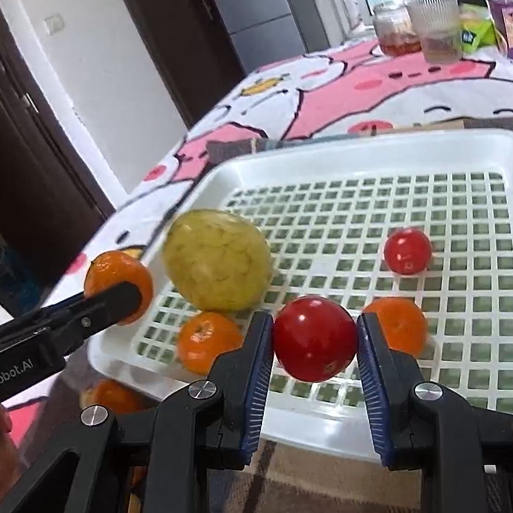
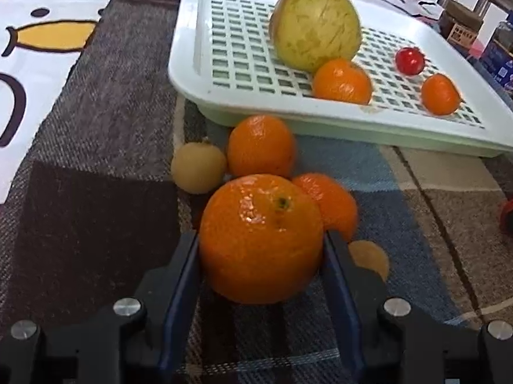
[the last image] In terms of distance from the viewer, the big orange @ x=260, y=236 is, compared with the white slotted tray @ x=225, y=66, closer.
